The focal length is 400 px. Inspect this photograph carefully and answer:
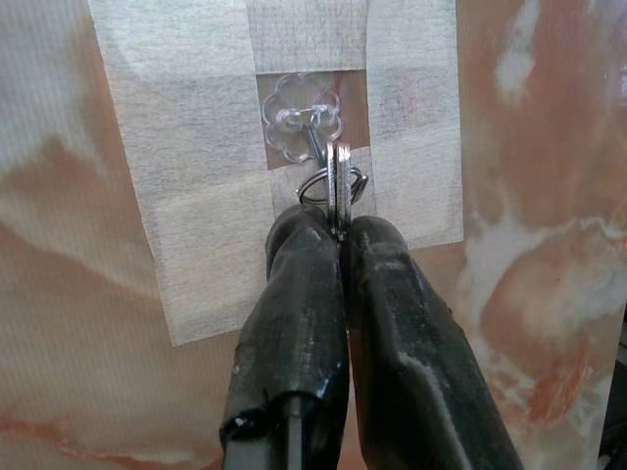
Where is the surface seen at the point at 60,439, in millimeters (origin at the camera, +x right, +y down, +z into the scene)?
(-65, 56, 104)

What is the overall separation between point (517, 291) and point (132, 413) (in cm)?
14.7

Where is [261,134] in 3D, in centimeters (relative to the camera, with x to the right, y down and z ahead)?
(-1.2, -2.5, 10.3)

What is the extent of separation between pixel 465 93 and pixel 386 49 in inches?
1.30

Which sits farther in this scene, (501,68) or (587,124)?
(587,124)

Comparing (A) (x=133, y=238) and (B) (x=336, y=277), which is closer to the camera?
(B) (x=336, y=277)

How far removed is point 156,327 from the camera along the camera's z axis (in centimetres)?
10.6

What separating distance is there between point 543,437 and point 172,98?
227 mm

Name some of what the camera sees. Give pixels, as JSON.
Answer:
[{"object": "clear flower-shaped hook", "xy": [301, 128]}]

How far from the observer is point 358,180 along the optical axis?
0.380 feet

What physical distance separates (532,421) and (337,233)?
155 mm

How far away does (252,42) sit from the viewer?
0.317 feet

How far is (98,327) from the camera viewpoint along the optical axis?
100 millimetres

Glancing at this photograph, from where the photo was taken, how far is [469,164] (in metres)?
0.132

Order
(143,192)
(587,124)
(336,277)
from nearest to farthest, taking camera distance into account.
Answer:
(336,277)
(143,192)
(587,124)

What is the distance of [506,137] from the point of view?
13.7 cm

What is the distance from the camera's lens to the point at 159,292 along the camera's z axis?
0.104 metres

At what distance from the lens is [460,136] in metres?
0.128
